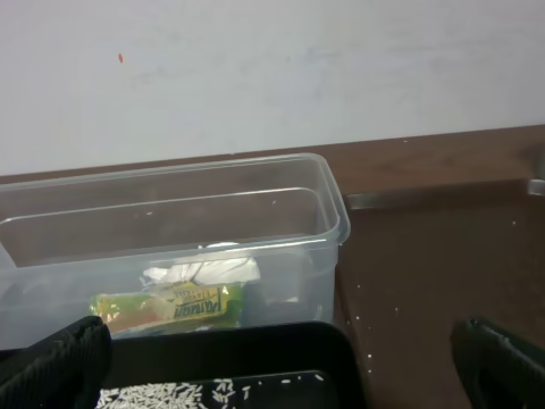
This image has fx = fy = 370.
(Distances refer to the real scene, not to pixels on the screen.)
A straight line from pixel [32, 176] to pixel [164, 390] would be 519 millimetres long.
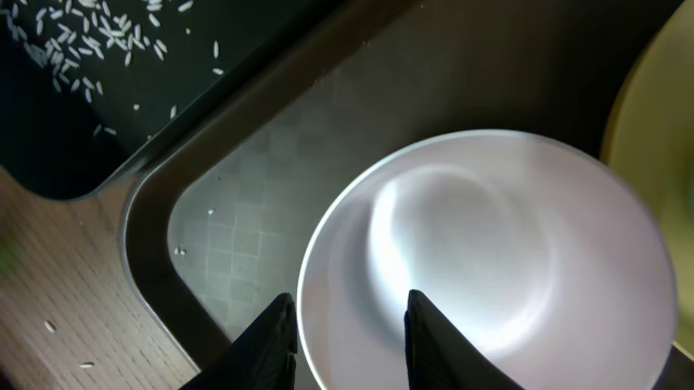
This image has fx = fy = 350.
A straight line from pixel [223, 179] to pixel [664, 276] would be 168 millimetres long.
